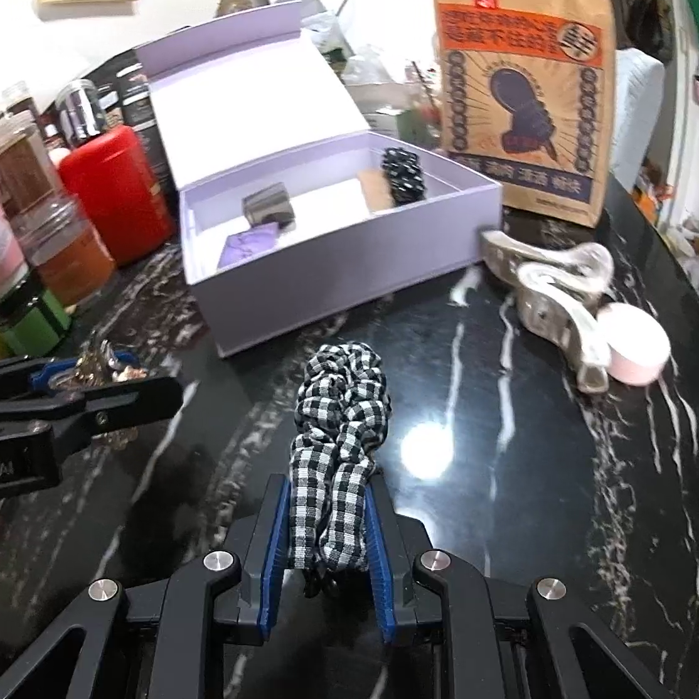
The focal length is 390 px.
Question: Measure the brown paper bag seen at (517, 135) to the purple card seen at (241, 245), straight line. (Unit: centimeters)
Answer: My estimate is 26.1 cm.

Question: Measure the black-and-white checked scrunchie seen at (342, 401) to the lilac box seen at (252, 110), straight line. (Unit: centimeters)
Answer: My estimate is 40.3 cm.

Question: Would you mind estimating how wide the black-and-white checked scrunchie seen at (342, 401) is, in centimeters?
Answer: Around 2.5 cm, I'd say.

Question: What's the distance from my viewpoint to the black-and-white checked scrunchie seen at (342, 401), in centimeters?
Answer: Roughly 13.0 cm.

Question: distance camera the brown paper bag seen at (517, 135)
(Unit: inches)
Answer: It's 9.9 in away.

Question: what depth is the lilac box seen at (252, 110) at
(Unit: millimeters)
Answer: Estimated at 357 mm.

